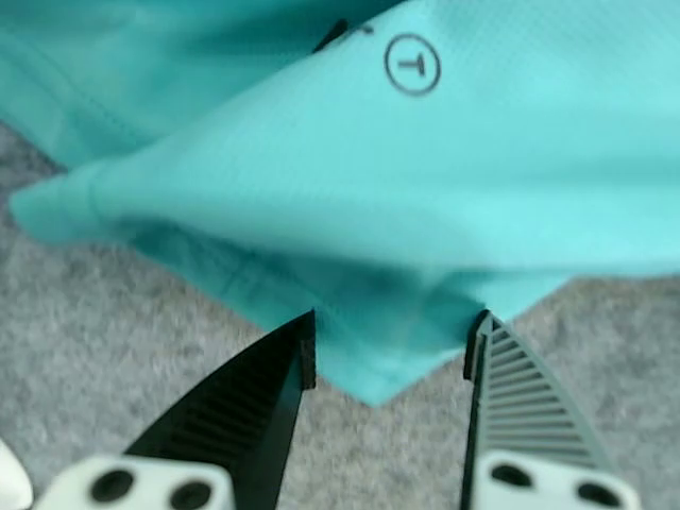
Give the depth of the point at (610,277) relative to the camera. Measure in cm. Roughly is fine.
13
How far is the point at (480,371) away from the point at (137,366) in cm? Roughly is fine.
10
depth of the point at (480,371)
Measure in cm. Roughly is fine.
10
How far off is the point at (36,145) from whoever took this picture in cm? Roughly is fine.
12
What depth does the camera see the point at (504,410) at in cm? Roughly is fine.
9
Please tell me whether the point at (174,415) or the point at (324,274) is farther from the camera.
point at (324,274)
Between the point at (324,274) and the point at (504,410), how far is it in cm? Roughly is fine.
6
